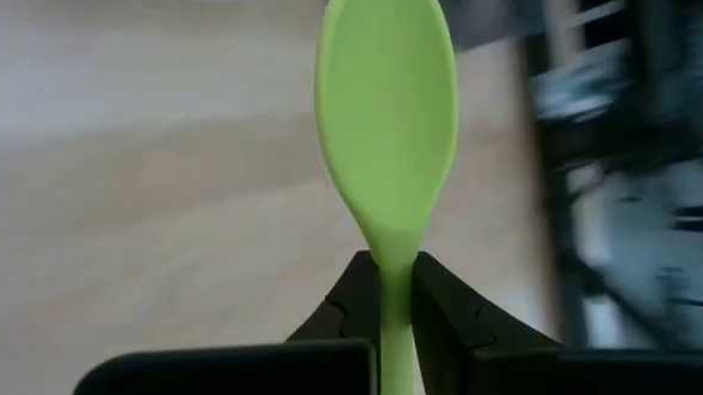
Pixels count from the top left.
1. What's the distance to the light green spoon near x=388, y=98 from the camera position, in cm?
9.1 cm
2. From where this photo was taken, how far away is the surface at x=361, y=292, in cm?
7.9 cm
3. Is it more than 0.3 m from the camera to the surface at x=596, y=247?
yes
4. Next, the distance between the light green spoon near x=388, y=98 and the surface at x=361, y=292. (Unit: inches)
1.8 in
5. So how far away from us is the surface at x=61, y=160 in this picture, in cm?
17.6 cm
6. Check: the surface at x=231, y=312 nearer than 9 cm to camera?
no
